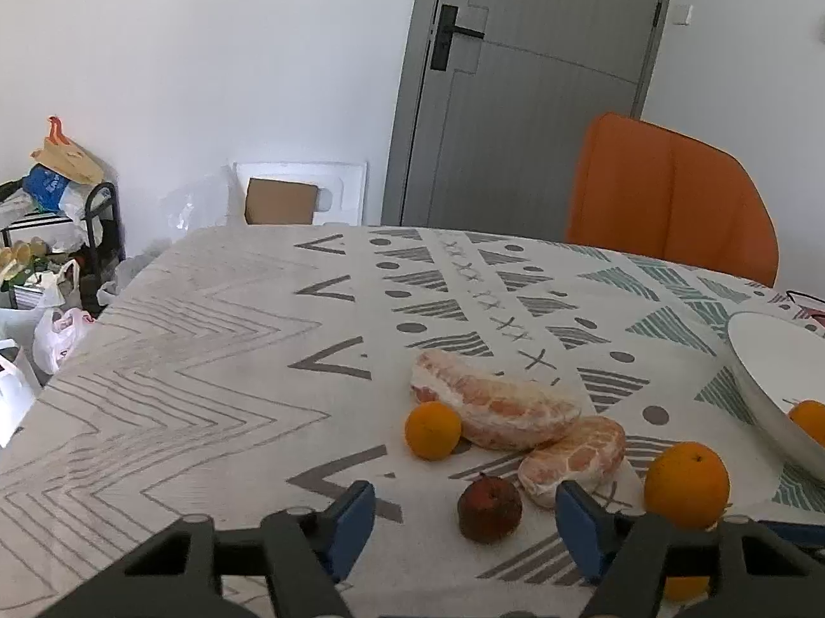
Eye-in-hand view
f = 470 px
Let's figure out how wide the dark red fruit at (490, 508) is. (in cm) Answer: Close to 2.5 cm.
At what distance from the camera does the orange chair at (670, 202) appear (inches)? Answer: Close to 29.1 in.
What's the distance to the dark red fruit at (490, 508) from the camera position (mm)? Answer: Its depth is about 168 mm.
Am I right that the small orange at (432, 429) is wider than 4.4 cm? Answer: No
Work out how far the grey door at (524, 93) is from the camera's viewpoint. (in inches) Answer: Around 54.2 in.
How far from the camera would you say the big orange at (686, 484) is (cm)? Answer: 18.0 cm.
